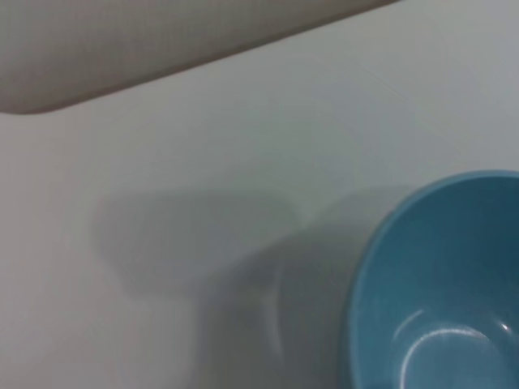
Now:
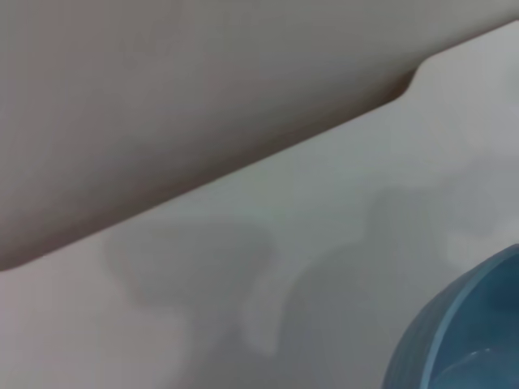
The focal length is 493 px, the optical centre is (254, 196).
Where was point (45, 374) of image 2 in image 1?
[83, 221]
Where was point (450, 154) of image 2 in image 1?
out of view
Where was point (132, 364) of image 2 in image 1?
[179, 219]
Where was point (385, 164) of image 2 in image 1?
[459, 44]
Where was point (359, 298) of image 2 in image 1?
[429, 175]
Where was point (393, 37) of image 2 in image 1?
out of view
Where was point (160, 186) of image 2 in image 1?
[206, 55]
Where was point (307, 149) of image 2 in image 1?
[374, 22]
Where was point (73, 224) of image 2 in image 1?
[111, 84]
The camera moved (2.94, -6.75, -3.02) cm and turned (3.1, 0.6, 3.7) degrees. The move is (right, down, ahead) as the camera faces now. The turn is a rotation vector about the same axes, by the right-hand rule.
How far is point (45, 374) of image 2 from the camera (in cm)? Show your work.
Same point in image 1: (83, 221)
Lens distortion: small
Corrected for the turn = (83, 221) rotated by (-3.1, -0.6, -3.7) degrees = (79, 259)
Disparity in y = 259 - 374 = -115 px
Pixels from centre = 259 - 196 = 63 px
Depth = (focal length * move down - pixels from centre * move ahead) / disparity = (493 * (-6.75) - 63 * (-3.02)) / (-115) = (-3327.75 - (-190.26)) / (-115) = -3137.49 / (-115) = 27.3 cm
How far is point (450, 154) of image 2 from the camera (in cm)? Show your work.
Same point in image 1: out of view, so can't triangulate
Depth by eye ~ 37.6 cm
